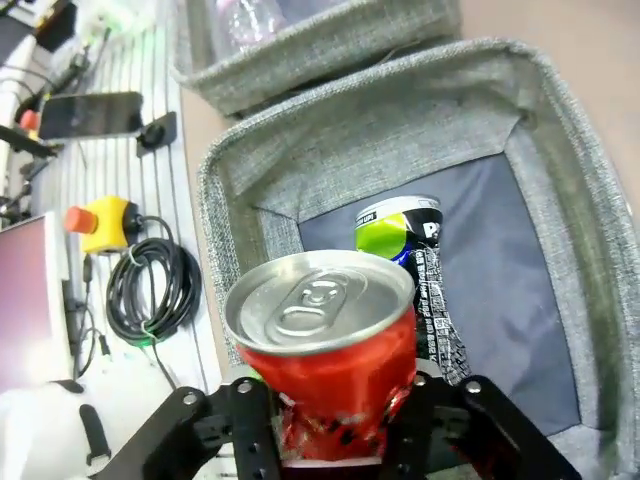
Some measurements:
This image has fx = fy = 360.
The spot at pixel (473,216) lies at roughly 9.0 inches from the camera.
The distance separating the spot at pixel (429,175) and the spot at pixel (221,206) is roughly 5.5 inches.
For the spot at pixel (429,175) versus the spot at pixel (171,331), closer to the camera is the spot at pixel (429,175).
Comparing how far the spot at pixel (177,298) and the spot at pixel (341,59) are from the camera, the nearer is the spot at pixel (341,59).
